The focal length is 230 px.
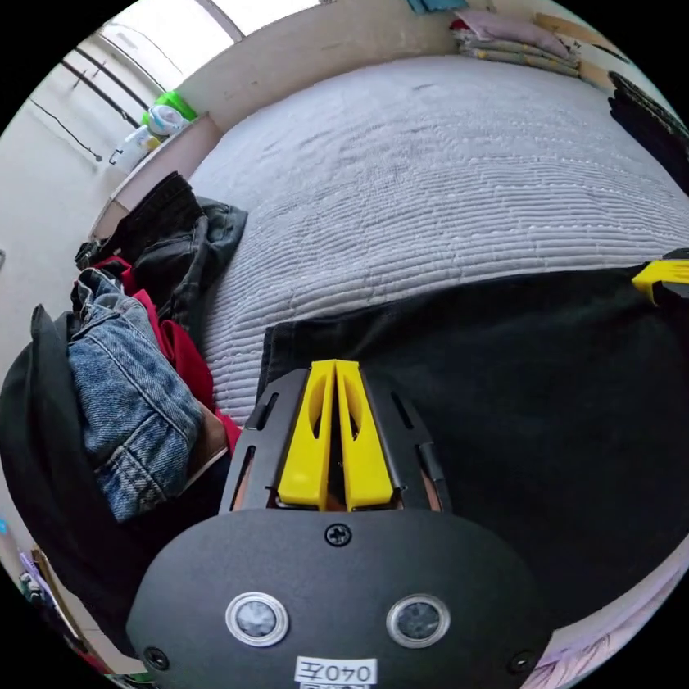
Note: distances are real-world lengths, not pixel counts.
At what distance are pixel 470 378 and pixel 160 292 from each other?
433mm

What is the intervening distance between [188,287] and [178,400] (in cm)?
17.1

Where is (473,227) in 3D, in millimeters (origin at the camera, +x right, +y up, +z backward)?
(138, 127, -210)

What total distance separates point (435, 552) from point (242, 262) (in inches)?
15.70

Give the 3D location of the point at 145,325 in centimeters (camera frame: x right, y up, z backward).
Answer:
(-21.1, 2.3, -19.1)

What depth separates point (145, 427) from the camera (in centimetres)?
12.2

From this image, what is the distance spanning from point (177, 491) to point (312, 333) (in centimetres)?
17.6

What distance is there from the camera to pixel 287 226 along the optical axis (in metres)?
0.33

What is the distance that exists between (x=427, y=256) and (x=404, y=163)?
0.21m

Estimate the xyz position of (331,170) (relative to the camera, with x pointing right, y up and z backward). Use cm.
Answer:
(-2.3, 32.0, -35.8)

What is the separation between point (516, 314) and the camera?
0.15 metres

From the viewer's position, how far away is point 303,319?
241mm

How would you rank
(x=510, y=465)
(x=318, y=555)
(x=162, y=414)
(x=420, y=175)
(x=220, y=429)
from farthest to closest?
(x=420, y=175)
(x=220, y=429)
(x=162, y=414)
(x=510, y=465)
(x=318, y=555)

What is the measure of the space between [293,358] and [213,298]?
224mm

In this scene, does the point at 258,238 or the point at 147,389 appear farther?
the point at 258,238

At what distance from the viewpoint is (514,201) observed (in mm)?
202

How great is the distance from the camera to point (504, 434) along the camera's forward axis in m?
0.12

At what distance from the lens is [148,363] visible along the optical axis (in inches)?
6.35

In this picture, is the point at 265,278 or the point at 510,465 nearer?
the point at 510,465

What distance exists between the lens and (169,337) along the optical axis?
23.2cm

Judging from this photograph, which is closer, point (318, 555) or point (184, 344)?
point (318, 555)

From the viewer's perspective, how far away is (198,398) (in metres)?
0.23

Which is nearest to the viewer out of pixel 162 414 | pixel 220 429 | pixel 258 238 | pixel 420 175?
pixel 162 414
